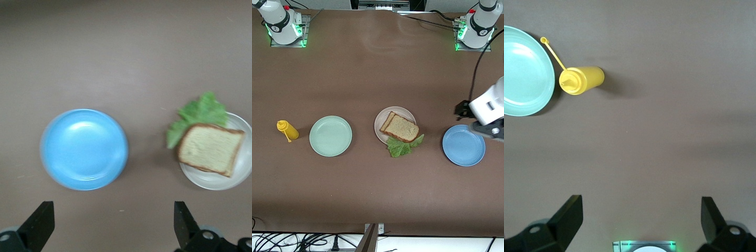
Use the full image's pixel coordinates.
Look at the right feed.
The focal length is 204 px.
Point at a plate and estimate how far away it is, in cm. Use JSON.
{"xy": [517, 71], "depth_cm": 47.4}
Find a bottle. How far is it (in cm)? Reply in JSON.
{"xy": [582, 80], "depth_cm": 35.1}
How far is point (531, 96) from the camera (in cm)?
49.0
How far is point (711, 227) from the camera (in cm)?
12.0
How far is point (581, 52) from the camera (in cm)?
46.7
